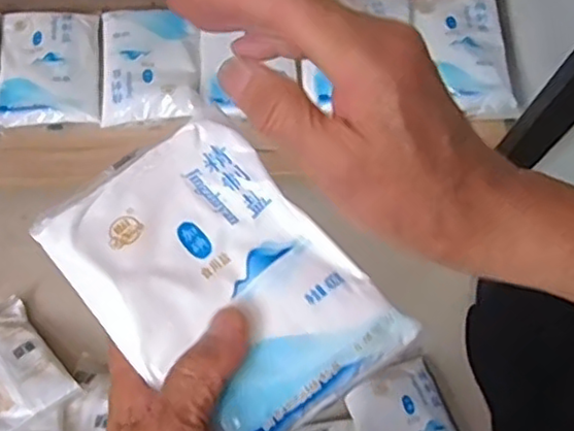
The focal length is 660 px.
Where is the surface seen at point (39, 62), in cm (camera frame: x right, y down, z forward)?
(-27.6, -17.1, 71.5)

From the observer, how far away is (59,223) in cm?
29.7

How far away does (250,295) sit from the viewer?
0.291 m

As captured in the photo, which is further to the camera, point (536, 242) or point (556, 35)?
point (556, 35)

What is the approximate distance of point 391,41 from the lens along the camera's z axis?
0.770 feet

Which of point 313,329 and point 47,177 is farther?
point 47,177

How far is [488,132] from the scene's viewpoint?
77.1 centimetres

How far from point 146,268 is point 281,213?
67mm

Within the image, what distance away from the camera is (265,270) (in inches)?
11.71

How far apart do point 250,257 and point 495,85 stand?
494 mm

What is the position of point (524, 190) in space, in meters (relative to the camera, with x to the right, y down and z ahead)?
(0.089, -0.009, 0.261)

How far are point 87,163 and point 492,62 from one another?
17.70 inches

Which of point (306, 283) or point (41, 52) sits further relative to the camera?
point (41, 52)

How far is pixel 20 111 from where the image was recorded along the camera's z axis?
0.692m

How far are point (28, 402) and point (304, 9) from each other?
0.573 metres

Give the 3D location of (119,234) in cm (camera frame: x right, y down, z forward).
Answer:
(-7.8, 0.9, 29.9)

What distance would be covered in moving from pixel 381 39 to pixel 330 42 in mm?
18

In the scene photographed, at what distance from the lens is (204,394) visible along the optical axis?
0.859 feet

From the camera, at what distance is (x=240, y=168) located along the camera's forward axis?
1.038 feet

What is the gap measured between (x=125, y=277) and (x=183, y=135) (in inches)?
2.97

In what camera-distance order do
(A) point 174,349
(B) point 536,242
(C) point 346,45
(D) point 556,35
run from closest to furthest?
1. (C) point 346,45
2. (B) point 536,242
3. (A) point 174,349
4. (D) point 556,35

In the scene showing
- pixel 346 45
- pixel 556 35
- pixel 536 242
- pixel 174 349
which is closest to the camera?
pixel 346 45

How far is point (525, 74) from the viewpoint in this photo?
2.492 ft
